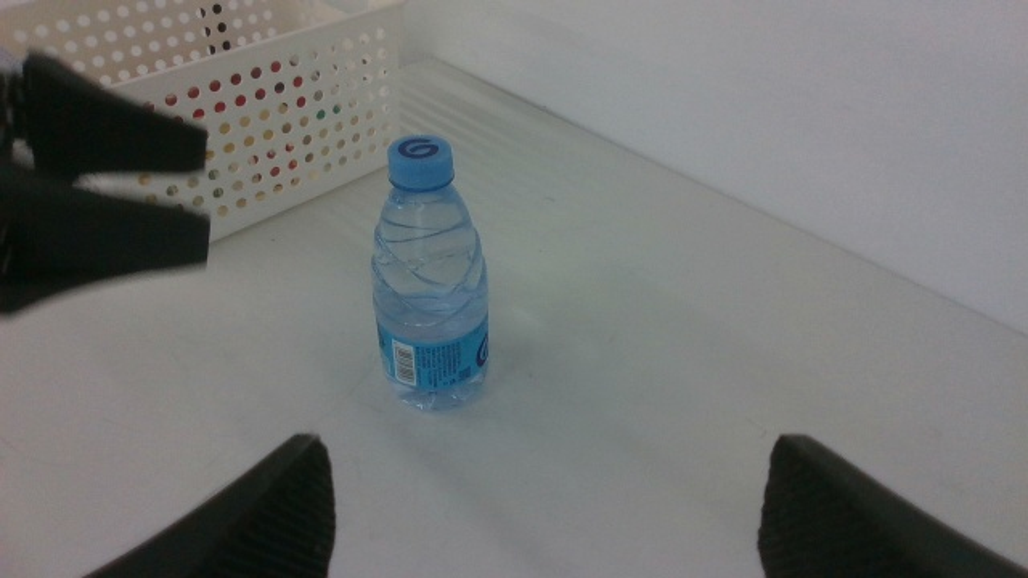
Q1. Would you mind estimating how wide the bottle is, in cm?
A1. From the image, the width of the bottle is estimated at 6.1 cm.

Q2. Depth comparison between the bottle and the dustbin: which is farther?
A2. Measured from the camera, the farther of the bottle and the dustbin is the dustbin.

